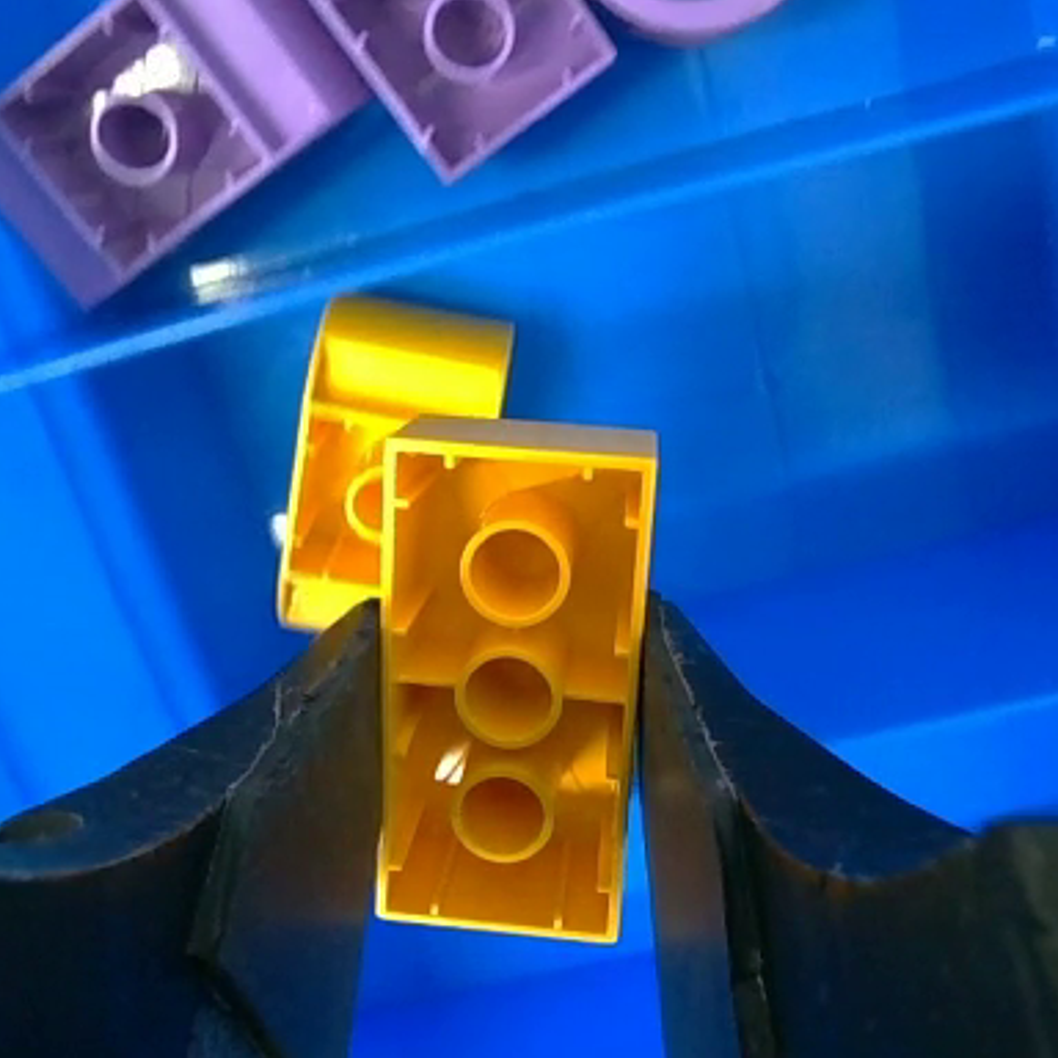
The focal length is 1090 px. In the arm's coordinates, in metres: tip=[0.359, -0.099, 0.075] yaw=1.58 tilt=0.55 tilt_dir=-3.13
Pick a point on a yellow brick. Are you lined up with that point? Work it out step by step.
Yellow brick: at (516, 538)
Going straight down, the gripper lands at: (512, 624)
Gap right in the image ≈ 0.001 m
Gap up in the image ≈ 0.016 m
Image right, in the arm's axes = (cos(yaw), sin(yaw)) = (cos(1.58), sin(1.58)) = (-0.009, 1.000)
Image up, in the arm's axes = (-sin(yaw), cos(yaw)) = (-1.000, -0.009)
Move = gap right * image right + gap up * image up = 0.001 * (-0.009, 1.000) + 0.016 * (-1.000, -0.009) = (-0.016, 0.001) m
New position = tip + move = (0.359, -0.099) + (-0.016, 0.001) = (0.343, -0.098) m
Distance to move = sqrt((-0.016)^2 + 0.001^2) = 0.016 m
Lined up (within 0.02 m)? 0.016 < 0.02, so yes
